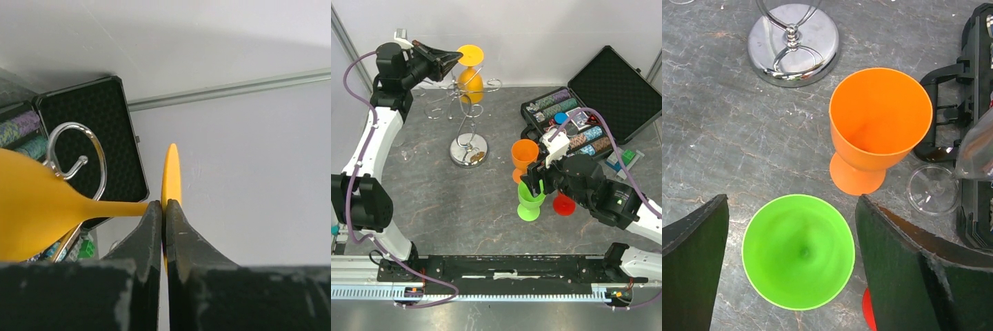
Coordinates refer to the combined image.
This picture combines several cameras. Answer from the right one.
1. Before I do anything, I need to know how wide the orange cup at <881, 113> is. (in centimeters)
8
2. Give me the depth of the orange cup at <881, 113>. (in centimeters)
31
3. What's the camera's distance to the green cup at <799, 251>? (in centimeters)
32
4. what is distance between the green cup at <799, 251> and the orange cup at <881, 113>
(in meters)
0.17
